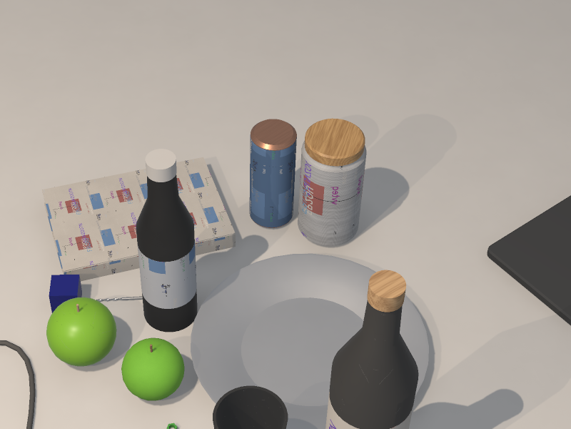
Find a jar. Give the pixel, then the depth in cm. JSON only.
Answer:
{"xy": [331, 181], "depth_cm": 125.7}

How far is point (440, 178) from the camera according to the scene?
142.8 centimetres

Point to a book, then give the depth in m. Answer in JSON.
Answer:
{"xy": [113, 211], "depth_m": 1.337}

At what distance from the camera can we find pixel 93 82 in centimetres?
154.2

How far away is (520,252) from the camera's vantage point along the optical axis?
132.5 cm

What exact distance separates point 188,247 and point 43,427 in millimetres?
234

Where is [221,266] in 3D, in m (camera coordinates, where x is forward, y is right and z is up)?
(1.312, -0.075, -0.060)

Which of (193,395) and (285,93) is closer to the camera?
(193,395)

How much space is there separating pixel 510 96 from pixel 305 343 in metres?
0.53

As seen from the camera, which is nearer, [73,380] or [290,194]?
[73,380]

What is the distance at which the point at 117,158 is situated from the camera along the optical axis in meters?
1.44

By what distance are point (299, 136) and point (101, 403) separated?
0.48 meters

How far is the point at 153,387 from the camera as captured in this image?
1.14m

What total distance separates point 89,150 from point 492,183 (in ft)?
1.69

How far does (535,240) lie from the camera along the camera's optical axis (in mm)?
1339

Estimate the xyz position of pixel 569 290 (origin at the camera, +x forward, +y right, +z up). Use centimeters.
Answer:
(128.5, 32.5, -8.7)

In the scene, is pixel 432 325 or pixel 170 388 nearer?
pixel 170 388

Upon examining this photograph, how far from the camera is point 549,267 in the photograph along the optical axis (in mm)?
1310

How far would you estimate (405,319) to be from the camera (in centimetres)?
124.4
